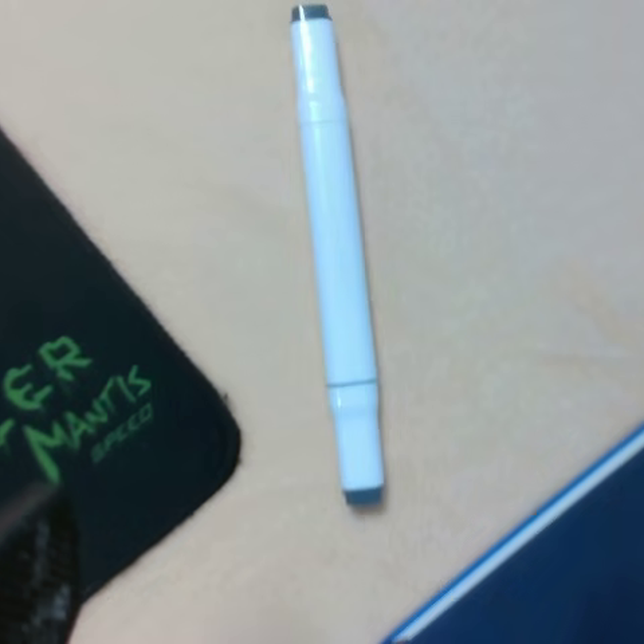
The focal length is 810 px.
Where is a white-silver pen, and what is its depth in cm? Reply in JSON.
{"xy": [336, 256], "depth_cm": 24.7}
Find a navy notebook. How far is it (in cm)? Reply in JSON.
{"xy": [633, 550], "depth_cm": 24.1}
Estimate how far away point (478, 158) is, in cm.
25.5
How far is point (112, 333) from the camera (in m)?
0.25
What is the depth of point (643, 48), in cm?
25.8
